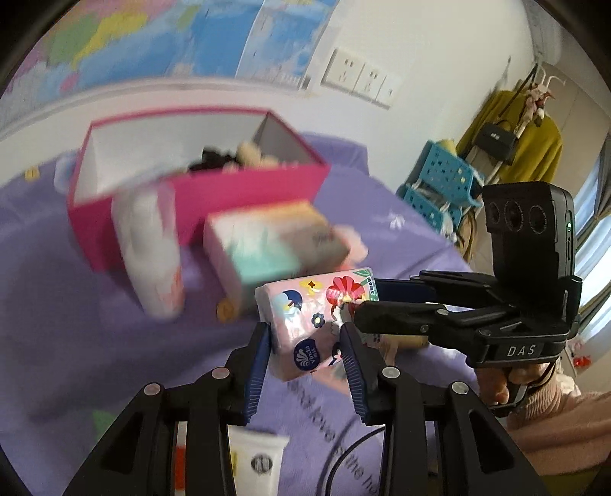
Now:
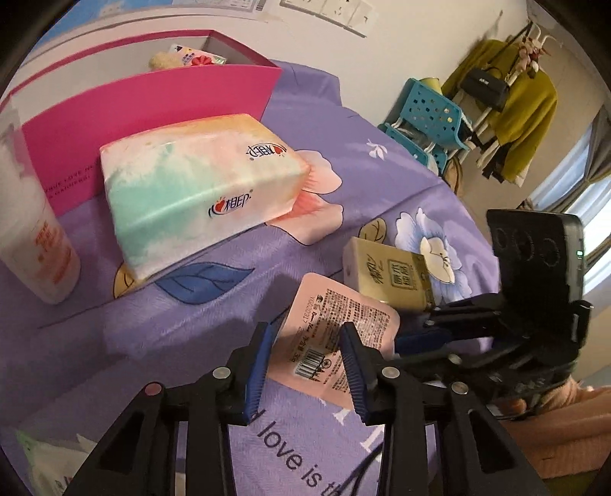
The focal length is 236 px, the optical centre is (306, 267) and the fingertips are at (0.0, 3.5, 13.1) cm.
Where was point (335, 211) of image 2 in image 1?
[365, 288]
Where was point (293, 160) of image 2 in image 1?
[340, 246]
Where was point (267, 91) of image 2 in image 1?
[319, 183]
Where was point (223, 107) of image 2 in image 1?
[289, 195]
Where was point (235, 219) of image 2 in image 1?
[301, 283]
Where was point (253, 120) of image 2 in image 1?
[310, 207]
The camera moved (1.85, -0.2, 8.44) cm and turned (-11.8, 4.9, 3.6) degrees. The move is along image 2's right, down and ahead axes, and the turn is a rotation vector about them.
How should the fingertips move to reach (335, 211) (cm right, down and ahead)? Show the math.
Same point in image 1: (365, 288)
Lens distortion: too large to triangulate
Depth ≈ 19.9 cm
Right of the camera ≈ 2.5 cm
Down from the camera ≈ -4.9 cm
From the fingertips = (right, down, depth) − fingertips = (2.5, -4.9, 19.9) − (0.0, 3.5, 13.1) = (2.5, -8.4, 6.8) cm
Between the fingers? no
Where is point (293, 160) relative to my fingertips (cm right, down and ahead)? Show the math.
Same point in image 1: (340, 246)
Lens distortion: too large to triangulate
Depth ≈ 14.5 cm
Right of the camera ≈ -0.9 cm
Down from the camera ≈ -7.1 cm
From the fingertips = (right, down, depth) − fingertips = (-0.9, -7.1, 14.5) − (0.0, 3.5, 13.1) = (-0.9, -10.6, 1.4) cm
Between the fingers? no
